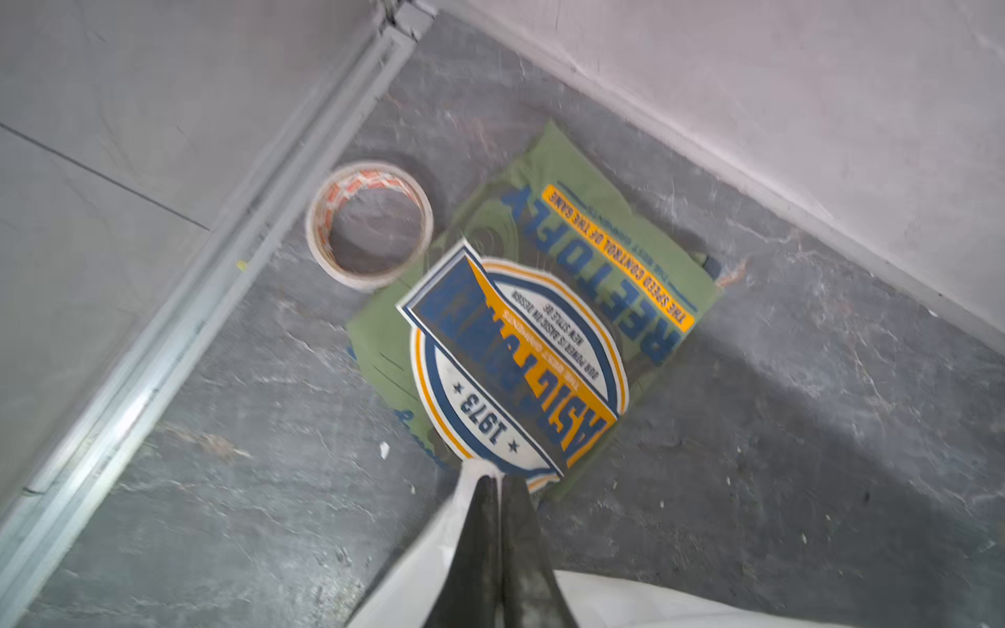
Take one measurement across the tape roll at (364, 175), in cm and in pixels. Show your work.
Physical size ≈ 9.0 cm
Edges: (320, 266), (414, 180)
Size in the image = √((414 − 320)² + (266 − 180)²) = 127 px
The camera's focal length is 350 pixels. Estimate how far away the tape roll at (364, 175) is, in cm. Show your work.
Depth = focal length × physical size ÷ size in the image = 350 × 9.0 ÷ 127 = 24.8 cm
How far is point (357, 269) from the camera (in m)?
0.275
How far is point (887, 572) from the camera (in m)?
0.280
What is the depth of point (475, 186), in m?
0.295
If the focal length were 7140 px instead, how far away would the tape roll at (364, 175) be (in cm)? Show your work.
Depth = focal length × physical size ÷ size in the image = 7140 × 9.0 ÷ 127 = 506.0 cm
